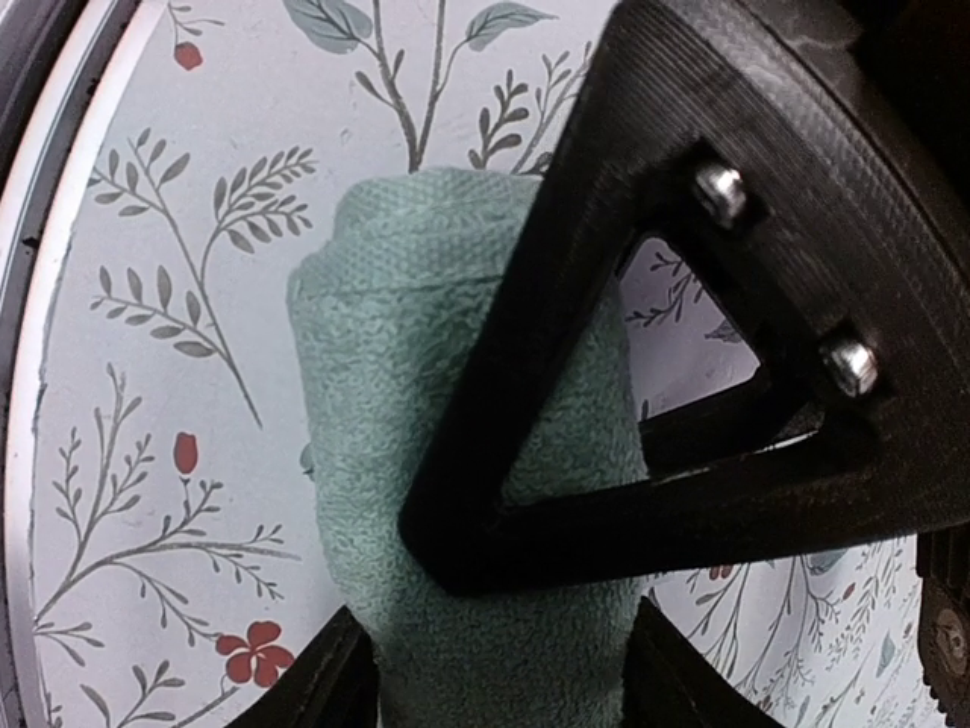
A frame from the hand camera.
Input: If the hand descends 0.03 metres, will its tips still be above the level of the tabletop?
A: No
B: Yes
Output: A: No
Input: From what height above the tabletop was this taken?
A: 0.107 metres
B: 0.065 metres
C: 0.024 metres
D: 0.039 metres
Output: A: 0.107 metres
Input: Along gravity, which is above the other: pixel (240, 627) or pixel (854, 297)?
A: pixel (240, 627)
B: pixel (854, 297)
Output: B: pixel (854, 297)
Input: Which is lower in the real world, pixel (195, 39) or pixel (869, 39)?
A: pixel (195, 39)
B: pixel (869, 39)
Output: A: pixel (195, 39)
